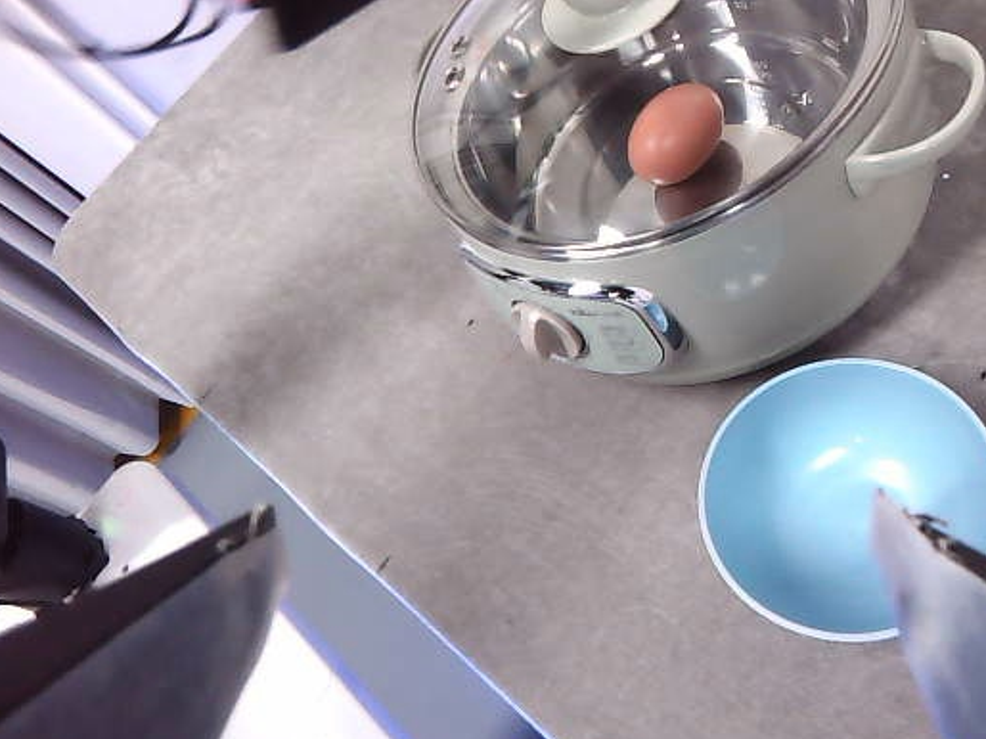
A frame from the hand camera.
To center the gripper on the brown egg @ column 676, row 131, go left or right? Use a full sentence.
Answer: To reach the brown egg @ column 676, row 131, the hand has to go right.
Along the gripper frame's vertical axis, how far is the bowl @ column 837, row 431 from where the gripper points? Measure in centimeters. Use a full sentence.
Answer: The up/down offset of the bowl @ column 837, row 431 from the tool axis, in the tool frame, is 10.0 centimeters down.
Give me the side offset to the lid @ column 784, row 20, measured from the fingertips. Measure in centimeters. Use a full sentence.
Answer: The side-to-side move that centers the gripper on the lid @ column 784, row 20 is 10.3 centimeters right.
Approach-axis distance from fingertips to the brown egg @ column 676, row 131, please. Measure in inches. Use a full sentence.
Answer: Along the tool axis, the brown egg @ column 676, row 131 sits beyond the tool tip by 13.3 inches.
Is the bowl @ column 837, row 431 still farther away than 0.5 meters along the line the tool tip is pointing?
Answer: no
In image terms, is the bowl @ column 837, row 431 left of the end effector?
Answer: no
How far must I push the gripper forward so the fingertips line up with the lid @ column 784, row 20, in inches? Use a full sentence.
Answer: The forward offset of the lid @ column 784, row 20 from the gripper's fingertips along the gripper's axis is 14.6 inches.
